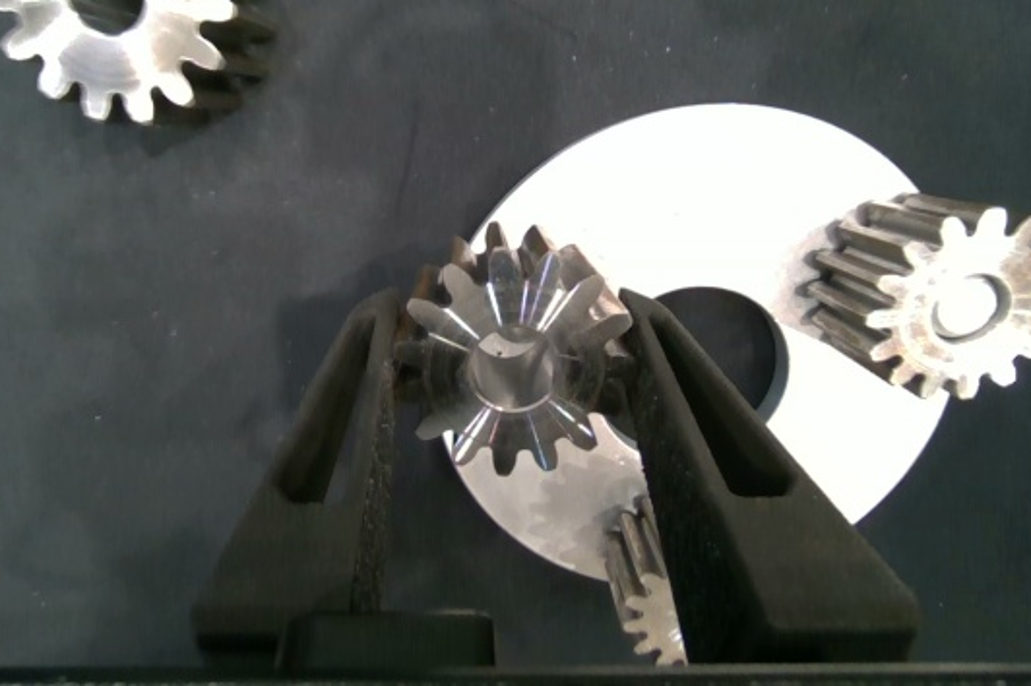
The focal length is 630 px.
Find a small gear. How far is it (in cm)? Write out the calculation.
Location: (937, 289)
Opposite edges: (918, 393), (950, 200)
Span in pixels = sqrt((950 - 918)^2 + (393 - 200)^2) = 196 px
True span ≈ 4.3 cm
Distance from the camera = focal length * true span / span in pixels = 630 * 4.3 / 196 = 13.8 cm
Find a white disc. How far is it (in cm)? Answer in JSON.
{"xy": [696, 198], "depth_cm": 14.5}
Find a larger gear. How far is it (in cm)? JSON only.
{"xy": [123, 64], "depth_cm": 12.8}
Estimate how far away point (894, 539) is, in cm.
19.1
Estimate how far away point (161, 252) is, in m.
0.171
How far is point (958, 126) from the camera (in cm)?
15.3
